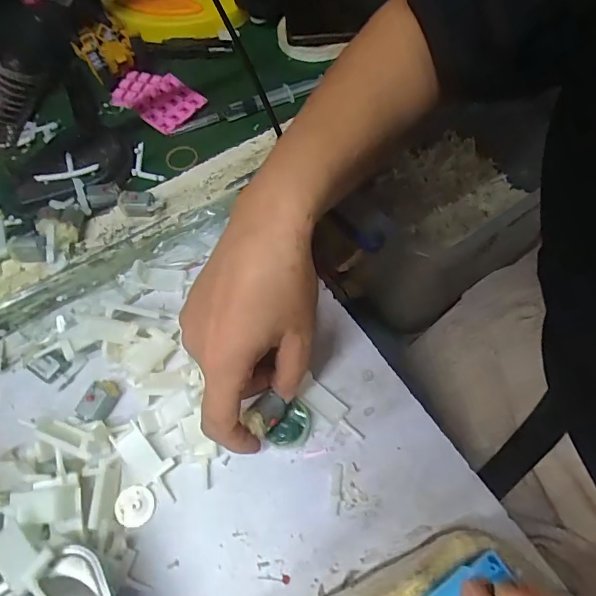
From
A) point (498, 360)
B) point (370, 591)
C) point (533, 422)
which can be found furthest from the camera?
point (498, 360)

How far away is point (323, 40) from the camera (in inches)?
19.32

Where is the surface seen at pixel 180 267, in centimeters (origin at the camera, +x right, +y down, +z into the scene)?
(-9.7, -2.5, 37.1)

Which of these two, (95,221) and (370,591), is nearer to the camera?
(370,591)

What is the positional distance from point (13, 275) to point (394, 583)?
0.345m

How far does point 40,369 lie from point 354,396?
225 millimetres

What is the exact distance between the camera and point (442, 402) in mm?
393

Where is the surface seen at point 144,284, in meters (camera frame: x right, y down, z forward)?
(-0.122, -0.011, 0.357)

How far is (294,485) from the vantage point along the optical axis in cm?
29.1

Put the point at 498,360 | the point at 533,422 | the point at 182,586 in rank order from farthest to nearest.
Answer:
the point at 498,360
the point at 533,422
the point at 182,586

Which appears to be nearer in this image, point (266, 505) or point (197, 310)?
point (197, 310)

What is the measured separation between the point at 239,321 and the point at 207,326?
1.9 cm

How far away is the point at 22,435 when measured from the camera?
1.035 feet

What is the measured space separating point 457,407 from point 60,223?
35.8 centimetres

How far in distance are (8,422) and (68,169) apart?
21.7 centimetres

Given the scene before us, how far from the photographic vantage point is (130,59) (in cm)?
47.4

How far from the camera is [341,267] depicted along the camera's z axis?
869 mm

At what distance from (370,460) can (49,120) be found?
0.439 meters

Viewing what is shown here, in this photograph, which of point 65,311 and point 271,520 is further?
point 65,311

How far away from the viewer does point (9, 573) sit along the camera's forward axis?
23.3 centimetres

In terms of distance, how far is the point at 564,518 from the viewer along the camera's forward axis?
320 mm

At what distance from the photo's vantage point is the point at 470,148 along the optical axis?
1.019 metres

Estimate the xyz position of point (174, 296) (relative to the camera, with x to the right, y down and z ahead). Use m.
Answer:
(-0.098, -0.001, 0.358)
